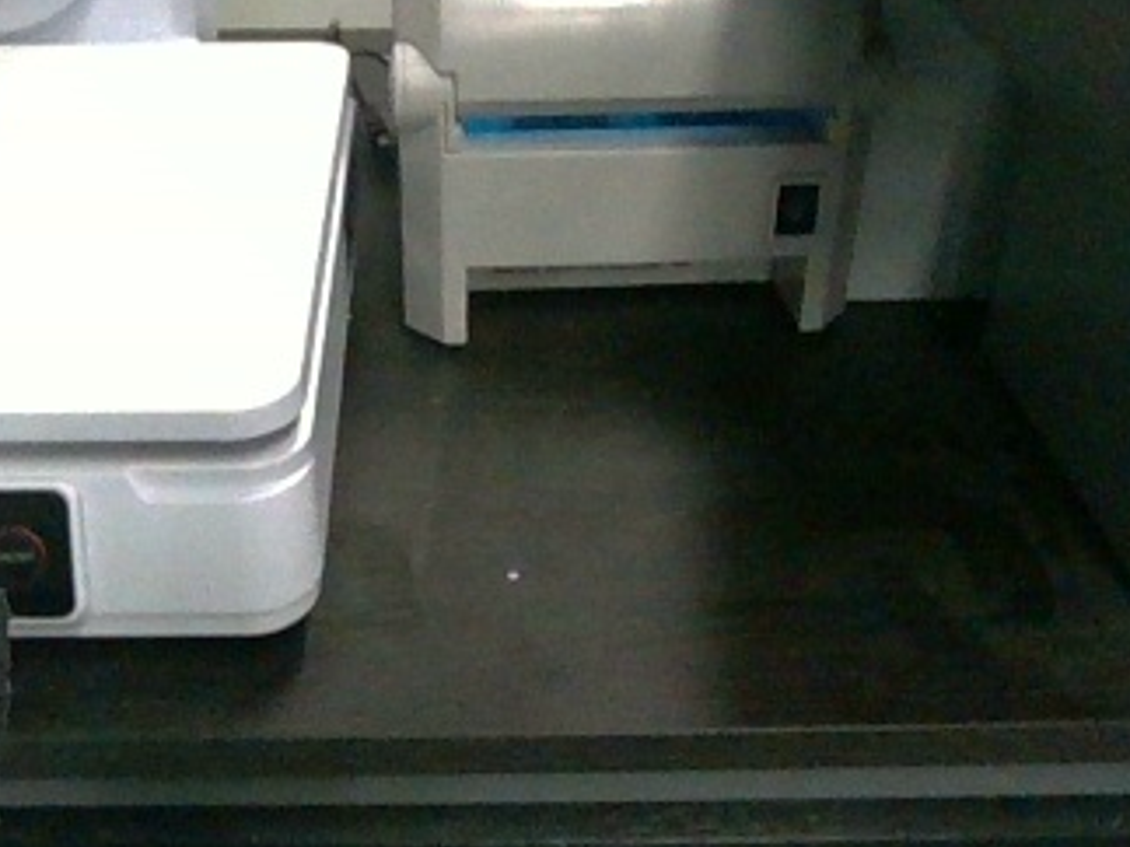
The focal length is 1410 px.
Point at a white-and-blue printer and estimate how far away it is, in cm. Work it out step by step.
Location: (627, 1)
Edges: (392, 86), (857, 75)
Span in pixels = √((857 − 392)² + (86 − 75)²) = 465 px
Physical span ≈ 16.6 cm
Depth = focal length × physical span ÷ span in pixels = 1410 × 16.6 ÷ 465 = 50.3 cm
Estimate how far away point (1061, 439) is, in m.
0.476
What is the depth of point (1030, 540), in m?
0.448
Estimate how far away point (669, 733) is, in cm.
38.0
